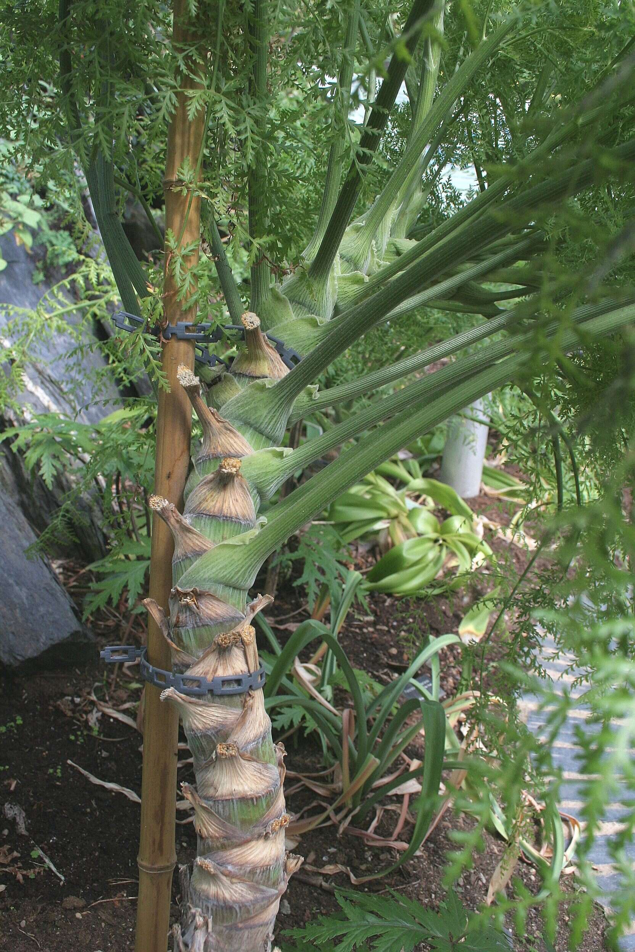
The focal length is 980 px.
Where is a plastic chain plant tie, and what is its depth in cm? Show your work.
Position in the image: (201, 337)
Edges: (112, 318), (300, 356)
Apparent span = √((300 − 112)² + (356 − 318)²) = 192 px
Actual span ≈ 19.0 cm
Distance from the camera = focal length × actual span ÷ apparent span = 980 × 19.0 ÷ 192 = 97.0 cm
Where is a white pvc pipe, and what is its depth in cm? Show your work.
Position in the image: (466, 451)
Edges: (462, 498), (475, 401)
Apparent span = √((475 − 462)² + (498 − 401)²) = 98 px
Actual span ≈ 24.3 cm
Distance from the camera = focal length × actual span ÷ apparent span = 980 × 24.3 ÷ 98 = 243.0 cm
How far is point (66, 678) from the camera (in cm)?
150.4
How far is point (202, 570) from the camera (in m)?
0.934
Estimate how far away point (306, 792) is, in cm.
145.5
